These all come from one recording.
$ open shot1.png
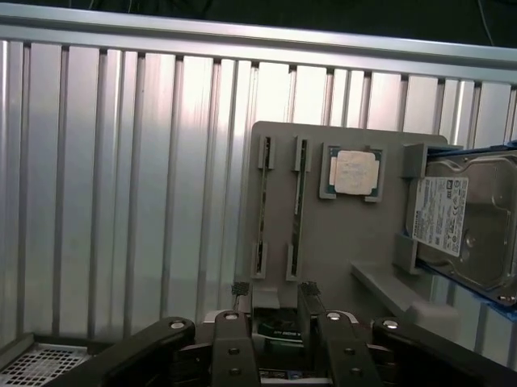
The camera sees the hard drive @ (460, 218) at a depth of 24.3 centimetres.
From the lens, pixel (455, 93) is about 33.6 centimetres away.
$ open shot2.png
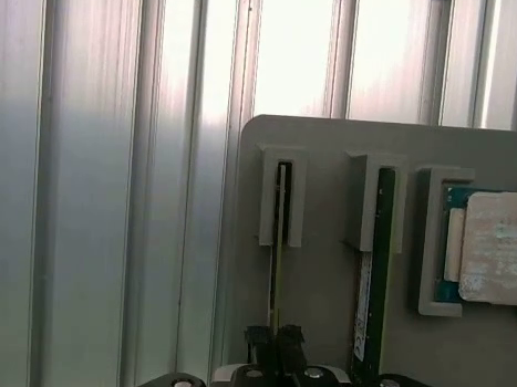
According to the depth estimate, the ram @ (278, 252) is 16.0 centimetres from the camera.
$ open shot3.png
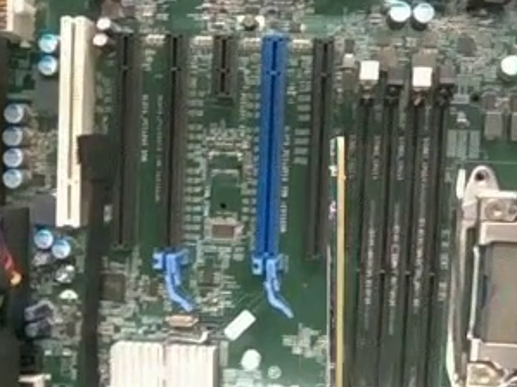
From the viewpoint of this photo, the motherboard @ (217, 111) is 28.9 centimetres away.
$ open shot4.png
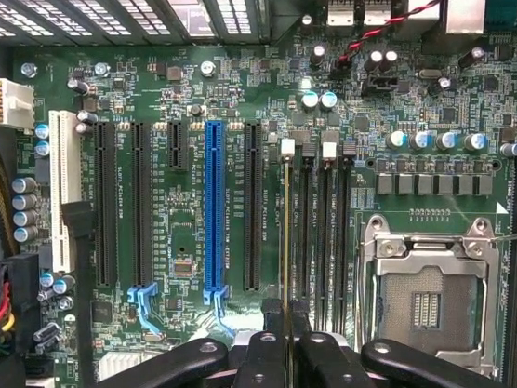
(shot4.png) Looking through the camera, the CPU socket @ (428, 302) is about 19.7 centimetres away.
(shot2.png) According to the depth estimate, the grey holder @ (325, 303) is 17.8 centimetres from the camera.
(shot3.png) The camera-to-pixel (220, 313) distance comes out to 29.3 centimetres.
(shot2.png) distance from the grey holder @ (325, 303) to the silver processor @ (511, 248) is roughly 7.4 centimetres
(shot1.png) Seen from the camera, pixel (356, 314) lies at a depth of 34.0 centimetres.
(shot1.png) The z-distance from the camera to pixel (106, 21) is 32.6 centimetres.
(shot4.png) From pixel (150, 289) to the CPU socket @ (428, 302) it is 15.2 centimetres.
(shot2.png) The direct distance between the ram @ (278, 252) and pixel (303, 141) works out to 4.7 centimetres.
